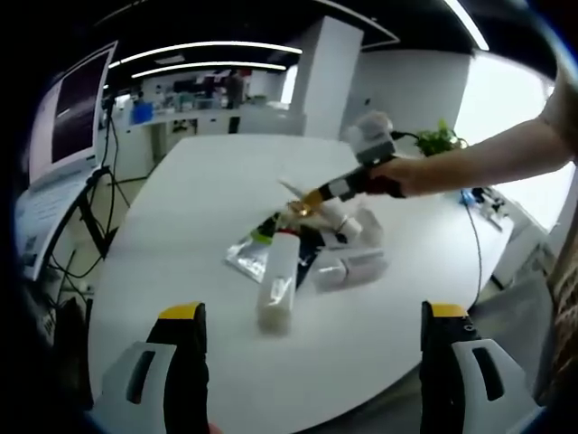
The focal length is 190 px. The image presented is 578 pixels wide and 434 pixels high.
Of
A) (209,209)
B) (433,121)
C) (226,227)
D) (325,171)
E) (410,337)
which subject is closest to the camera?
(410,337)

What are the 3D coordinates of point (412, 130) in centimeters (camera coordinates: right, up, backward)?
(150.5, 131.9, -222.1)

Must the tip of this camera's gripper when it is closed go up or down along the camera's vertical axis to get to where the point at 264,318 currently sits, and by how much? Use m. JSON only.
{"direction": "down", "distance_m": 0.062}

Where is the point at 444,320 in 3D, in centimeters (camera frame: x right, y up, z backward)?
(7.2, -5.1, -7.1)

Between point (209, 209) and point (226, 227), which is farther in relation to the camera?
point (209, 209)

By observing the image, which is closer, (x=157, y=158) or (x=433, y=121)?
(x=433, y=121)

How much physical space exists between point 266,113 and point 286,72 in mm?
3965

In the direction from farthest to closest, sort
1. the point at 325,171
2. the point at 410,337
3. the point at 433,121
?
the point at 433,121
the point at 325,171
the point at 410,337

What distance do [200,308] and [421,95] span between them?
10.077 feet

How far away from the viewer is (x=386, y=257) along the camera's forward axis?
0.33m

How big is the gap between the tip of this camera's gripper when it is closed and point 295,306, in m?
0.11

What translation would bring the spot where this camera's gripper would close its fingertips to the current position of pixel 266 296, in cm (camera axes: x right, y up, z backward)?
(-4.0, -2.6, -6.4)

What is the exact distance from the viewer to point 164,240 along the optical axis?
0.853 ft

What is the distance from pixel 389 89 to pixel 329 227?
3102mm

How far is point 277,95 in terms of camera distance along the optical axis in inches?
162.46

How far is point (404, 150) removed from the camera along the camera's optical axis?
2.41m

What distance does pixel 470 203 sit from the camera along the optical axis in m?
0.73

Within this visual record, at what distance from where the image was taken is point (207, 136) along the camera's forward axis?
85.5 centimetres

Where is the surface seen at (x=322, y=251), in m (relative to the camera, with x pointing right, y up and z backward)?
(0.026, -0.048, -0.316)

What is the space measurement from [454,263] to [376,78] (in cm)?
334.1

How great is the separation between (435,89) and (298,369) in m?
3.03

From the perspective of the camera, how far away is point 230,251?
10.74 inches

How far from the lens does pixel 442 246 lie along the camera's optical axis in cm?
39.4

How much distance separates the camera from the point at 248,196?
0.42 m

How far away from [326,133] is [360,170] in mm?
2851

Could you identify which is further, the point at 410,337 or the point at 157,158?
the point at 157,158

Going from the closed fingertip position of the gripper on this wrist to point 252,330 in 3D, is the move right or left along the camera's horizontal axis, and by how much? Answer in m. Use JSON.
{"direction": "left", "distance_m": 0.059}
